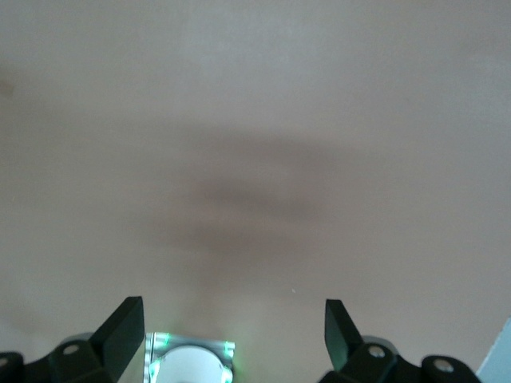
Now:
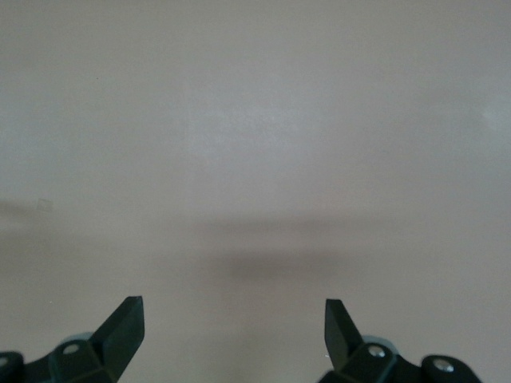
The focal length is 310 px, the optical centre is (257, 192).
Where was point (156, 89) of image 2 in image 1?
out of view
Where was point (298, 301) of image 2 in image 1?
[277, 237]
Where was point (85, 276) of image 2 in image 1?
[52, 178]
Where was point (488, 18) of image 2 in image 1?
out of view
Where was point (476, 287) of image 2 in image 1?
[449, 252]
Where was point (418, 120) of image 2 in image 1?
[452, 70]
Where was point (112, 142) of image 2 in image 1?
[90, 24]
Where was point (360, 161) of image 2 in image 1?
[376, 104]
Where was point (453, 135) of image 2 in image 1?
[483, 94]
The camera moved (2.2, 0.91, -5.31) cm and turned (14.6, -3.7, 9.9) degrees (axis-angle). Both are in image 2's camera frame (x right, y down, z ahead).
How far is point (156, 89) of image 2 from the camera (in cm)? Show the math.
Same point in image 1: out of view, so can't triangulate
Depth ≈ 57.3 cm
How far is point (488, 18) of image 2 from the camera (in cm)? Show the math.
Same point in image 1: out of view, so can't triangulate
Depth ≈ 55.2 cm
